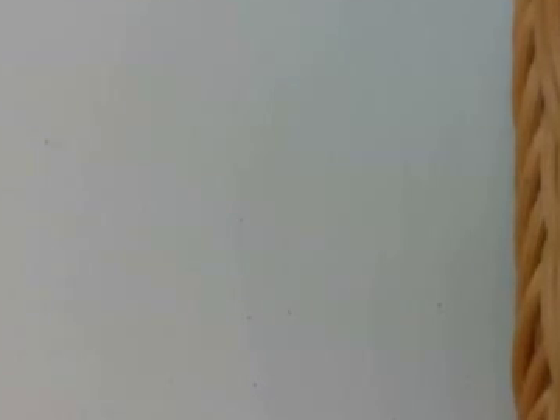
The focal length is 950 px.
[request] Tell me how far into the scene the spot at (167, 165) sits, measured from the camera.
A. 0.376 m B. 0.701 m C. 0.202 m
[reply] C
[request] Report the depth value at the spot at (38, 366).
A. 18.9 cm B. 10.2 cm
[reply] A
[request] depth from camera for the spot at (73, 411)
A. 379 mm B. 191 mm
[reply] B
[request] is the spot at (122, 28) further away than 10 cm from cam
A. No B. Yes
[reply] B
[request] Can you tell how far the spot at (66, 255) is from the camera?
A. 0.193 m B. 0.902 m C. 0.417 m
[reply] A
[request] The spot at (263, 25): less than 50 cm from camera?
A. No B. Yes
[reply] B
